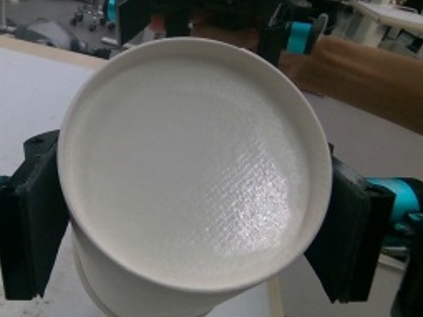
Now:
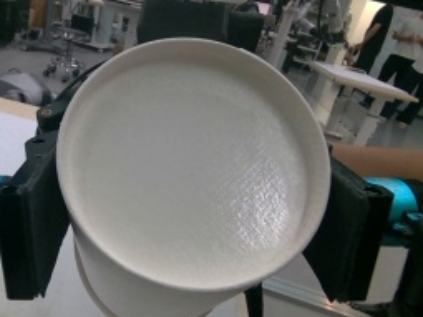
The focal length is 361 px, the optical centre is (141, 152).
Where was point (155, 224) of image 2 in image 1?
moved
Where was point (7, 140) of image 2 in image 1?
[41, 80]
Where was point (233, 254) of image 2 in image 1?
moved
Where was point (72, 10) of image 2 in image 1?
out of view
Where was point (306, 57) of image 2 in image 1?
out of view
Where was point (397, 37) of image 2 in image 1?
out of view
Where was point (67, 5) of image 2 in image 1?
out of view
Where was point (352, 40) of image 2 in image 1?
out of view
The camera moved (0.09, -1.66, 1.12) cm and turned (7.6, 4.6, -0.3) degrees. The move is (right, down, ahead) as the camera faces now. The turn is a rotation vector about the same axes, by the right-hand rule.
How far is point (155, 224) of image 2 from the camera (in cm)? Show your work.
Same point in image 1: it moved, so can't triangulate
Depth: about 8.2 cm
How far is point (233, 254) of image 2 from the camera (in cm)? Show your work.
Same point in image 1: it moved, so can't triangulate
Depth: about 7.8 cm
